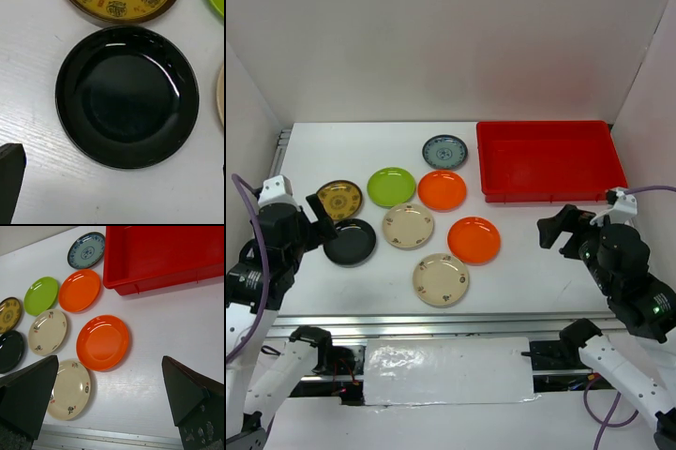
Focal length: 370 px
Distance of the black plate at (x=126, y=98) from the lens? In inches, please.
approximately 15.5 inches
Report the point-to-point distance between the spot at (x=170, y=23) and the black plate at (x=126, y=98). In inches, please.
approximately 4.1 inches
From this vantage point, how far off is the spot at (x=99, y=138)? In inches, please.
approximately 15.0 inches
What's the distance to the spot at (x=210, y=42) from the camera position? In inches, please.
approximately 16.7 inches
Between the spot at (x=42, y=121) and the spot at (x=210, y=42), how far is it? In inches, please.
approximately 8.2 inches
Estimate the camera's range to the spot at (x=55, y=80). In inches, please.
approximately 15.5 inches
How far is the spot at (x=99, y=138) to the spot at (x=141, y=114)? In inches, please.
approximately 2.1 inches
